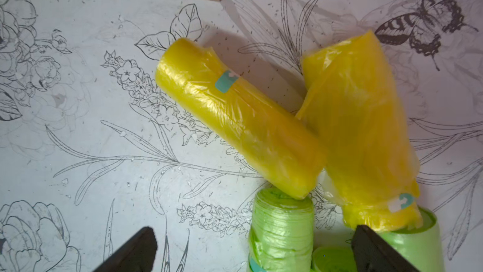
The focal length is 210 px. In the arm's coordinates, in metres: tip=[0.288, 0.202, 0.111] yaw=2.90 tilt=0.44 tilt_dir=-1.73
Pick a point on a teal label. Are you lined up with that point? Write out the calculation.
Teal label: at (225, 82)
Where the gripper would land: (259, 174)
Gap right in the picture ≈ -0.025 m
Gap up in the picture ≈ 0.075 m
Picture right, in the arm's axes = (cos(yaw), sin(yaw)) = (cos(2.90), sin(2.90)) = (-0.971, 0.239)
Picture up, in the arm's axes = (-sin(yaw), cos(yaw)) = (-0.239, -0.971)
Move = gap right · picture right + gap up · picture up = -0.025 · (-0.971, 0.239) + 0.075 · (-0.239, -0.971) = (0.006, -0.079) m
Goal = tip + move = (0.288, 0.202) + (0.006, -0.079) = (0.294, 0.123) m
Distance to move = √(0.006² + (-0.079)²) = 0.079 m
Lined up (within 0.02 m)? 0.079 ≥ 0.02, so no
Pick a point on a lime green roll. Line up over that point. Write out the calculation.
Lime green roll: at (282, 222)
Where the gripper would land: (259, 174)
Gap right in the picture ≈ 0.019 m
Gap up in the picture ≈ -0.022 m
Picture right, in the arm's axes = (cos(yaw), sin(yaw)) = (cos(2.90), sin(2.90)) = (-0.971, 0.239)
Picture up, in the arm's axes = (-sin(yaw), cos(yaw)) = (-0.239, -0.971)
Move = gap right · picture right + gap up · picture up = 0.019 · (-0.971, 0.239) + (-0.022) · (-0.239, -0.971) = (-0.013, 0.026) m
Goal = tip + move = (0.288, 0.202) + (-0.013, 0.026) = (0.275, 0.228) m
Distance to move = √((-0.013)² + 0.026²) = 0.029 m
Lined up already (within 0.02 m)? 0.029 ≥ 0.02, so no
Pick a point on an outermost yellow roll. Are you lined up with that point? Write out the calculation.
Outermost yellow roll: at (280, 149)
Where the gripper would land: (259, 174)
Gap right in the picture ≈ 0.016 m
Gap up in the picture ≈ 0.031 m
Picture right, in the arm's axes = (cos(yaw), sin(yaw)) = (cos(2.90), sin(2.90)) = (-0.971, 0.239)
Picture up, in the arm's axes = (-sin(yaw), cos(yaw)) = (-0.239, -0.971)
Move = gap right · picture right + gap up · picture up = 0.016 · (-0.971, 0.239) + 0.031 · (-0.239, -0.971) = (-0.023, -0.026) m
Goal = tip + move = (0.288, 0.202) + (-0.023, -0.026) = (0.265, 0.176) m
Distance to move = √((-0.023)² + (-0.026)²) = 0.035 m
Lined up (within 0.02 m)? 0.035 ≥ 0.02, so no
